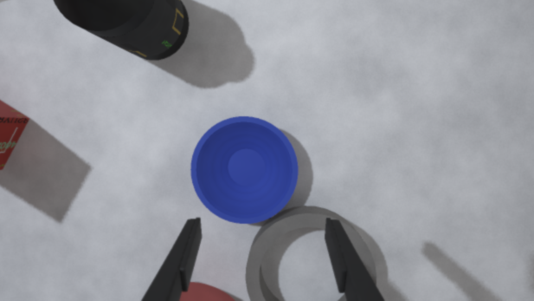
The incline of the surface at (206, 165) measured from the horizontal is 43°.
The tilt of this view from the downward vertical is 5°.
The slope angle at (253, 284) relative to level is 0°.
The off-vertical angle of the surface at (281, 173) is 48°.
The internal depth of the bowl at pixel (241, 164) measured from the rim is 0.019 m.
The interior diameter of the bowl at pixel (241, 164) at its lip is 0.072 m.
